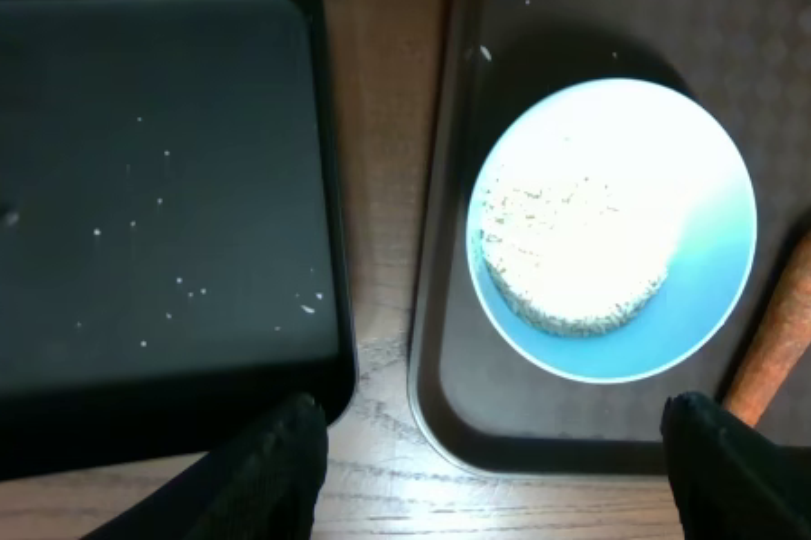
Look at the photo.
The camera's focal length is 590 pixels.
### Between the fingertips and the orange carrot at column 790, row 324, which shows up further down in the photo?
the fingertips

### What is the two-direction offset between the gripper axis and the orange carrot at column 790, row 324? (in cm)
14.1 right and 9.4 down

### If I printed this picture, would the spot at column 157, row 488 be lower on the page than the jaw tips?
yes

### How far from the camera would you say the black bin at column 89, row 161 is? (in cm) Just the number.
23.7

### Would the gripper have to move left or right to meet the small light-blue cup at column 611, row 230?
right

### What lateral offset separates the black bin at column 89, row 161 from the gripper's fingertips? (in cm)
16.3 left

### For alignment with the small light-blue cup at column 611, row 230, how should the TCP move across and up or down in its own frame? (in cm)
5.5 right and 5.1 down

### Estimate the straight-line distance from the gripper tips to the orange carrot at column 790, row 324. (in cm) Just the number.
22.9

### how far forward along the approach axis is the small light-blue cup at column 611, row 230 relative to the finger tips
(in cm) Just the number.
16.6

